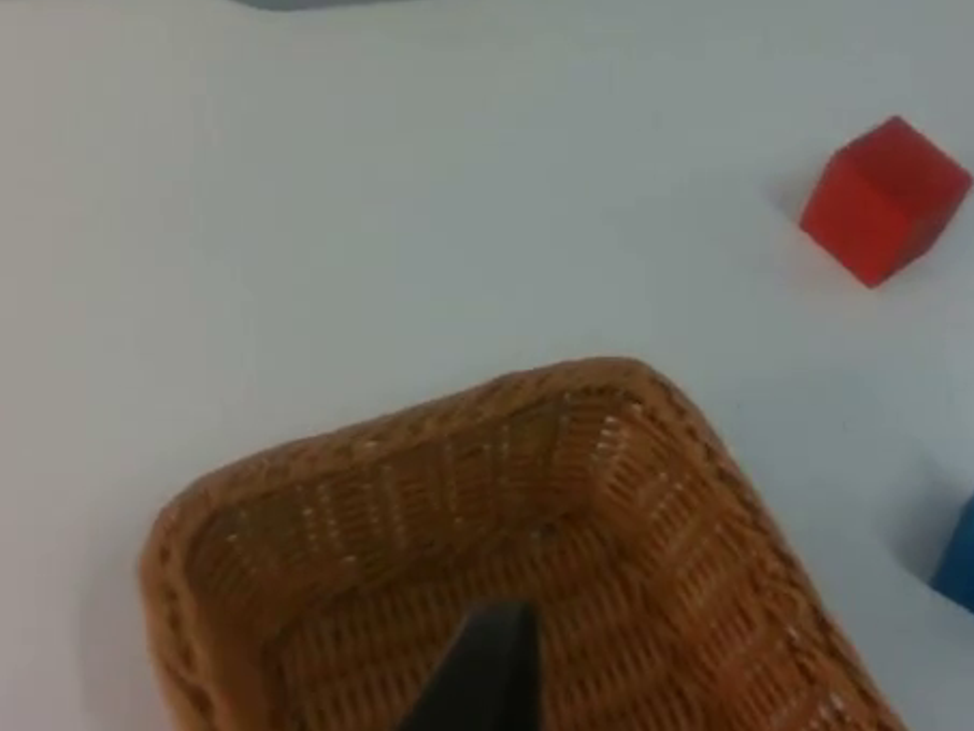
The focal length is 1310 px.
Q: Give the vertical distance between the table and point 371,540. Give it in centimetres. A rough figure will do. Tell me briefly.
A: Measured up from the table, point 371,540 is at 2 cm.
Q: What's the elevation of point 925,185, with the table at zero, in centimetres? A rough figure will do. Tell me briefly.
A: Point 925,185 is 5 cm above the table.
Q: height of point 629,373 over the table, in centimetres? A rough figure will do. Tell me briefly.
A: Relative to the table, the height of point 629,373 is 6 cm.
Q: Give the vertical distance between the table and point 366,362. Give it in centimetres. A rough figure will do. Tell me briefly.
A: Point 366,362 is 0 cm above the table.
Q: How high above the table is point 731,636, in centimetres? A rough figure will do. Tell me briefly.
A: Relative to the table, the height of point 731,636 is 3 cm.
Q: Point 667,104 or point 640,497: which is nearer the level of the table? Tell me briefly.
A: Of point 667,104 and point 640,497, point 667,104 is lower.
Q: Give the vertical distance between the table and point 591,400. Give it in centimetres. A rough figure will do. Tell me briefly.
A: Point 591,400 is 5 cm above the table.
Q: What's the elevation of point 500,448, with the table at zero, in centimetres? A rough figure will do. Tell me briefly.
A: Relative to the table, the height of point 500,448 is 4 cm.
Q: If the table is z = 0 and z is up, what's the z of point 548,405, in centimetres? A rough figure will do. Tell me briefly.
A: Relative to the table, the height of point 548,405 is 6 cm.
